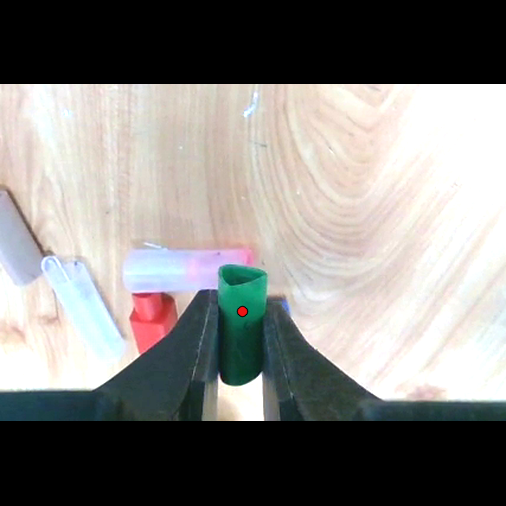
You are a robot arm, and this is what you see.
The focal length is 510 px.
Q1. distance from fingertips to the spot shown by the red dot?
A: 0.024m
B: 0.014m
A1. A

